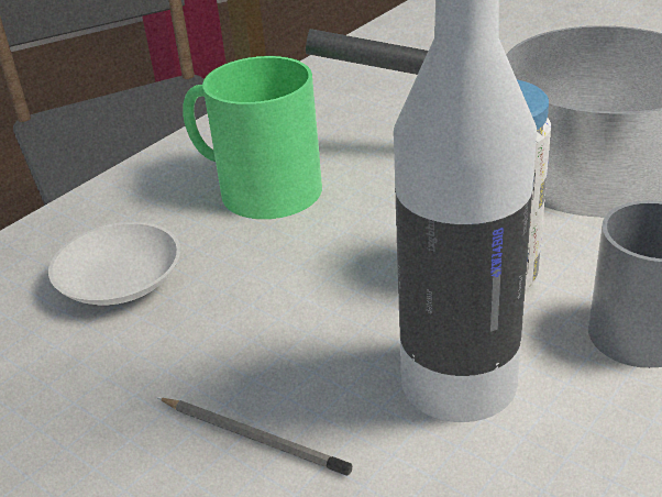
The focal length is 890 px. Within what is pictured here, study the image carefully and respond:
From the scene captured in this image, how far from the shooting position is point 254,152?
723mm

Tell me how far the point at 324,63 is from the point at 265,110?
32.9 cm

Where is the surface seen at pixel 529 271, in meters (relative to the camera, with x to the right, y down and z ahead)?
(0.143, 0.016, 0.642)

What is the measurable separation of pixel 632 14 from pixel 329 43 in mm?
479

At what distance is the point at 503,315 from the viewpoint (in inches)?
20.26

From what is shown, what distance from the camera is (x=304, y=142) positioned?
2.417 feet

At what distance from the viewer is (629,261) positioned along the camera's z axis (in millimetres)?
546

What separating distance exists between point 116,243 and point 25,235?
94mm

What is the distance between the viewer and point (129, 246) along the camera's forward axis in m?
0.73

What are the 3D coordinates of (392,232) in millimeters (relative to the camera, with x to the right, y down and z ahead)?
(50, -13, 732)

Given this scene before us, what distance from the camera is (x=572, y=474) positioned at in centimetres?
51.9

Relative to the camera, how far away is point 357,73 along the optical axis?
0.98m

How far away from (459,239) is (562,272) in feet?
0.74

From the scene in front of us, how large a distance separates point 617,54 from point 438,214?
0.43 meters

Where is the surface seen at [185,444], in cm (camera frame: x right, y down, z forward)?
(-9.2, 12.3, 55.9)

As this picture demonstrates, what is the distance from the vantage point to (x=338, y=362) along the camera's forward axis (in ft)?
2.00

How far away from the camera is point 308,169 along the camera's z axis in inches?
29.67

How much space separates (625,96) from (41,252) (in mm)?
541
